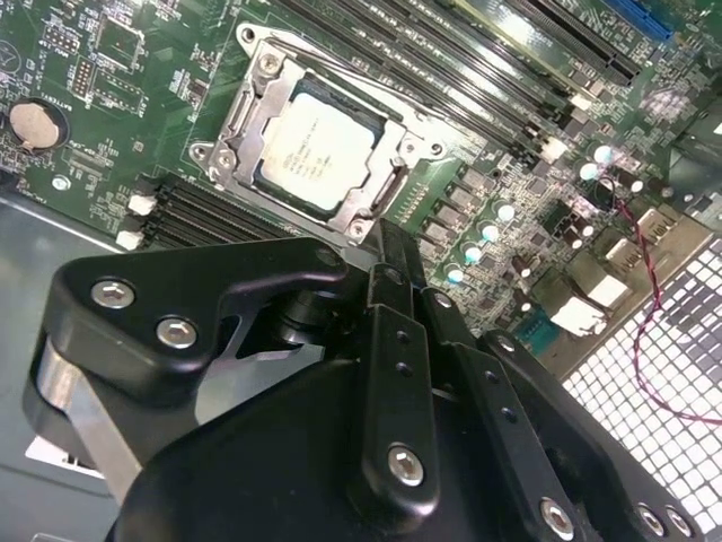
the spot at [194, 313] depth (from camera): 0.075m
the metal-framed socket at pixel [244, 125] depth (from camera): 0.198m
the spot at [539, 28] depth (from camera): 0.184m
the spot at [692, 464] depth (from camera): 0.164m
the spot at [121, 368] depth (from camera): 0.065m
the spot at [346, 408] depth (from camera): 0.078m
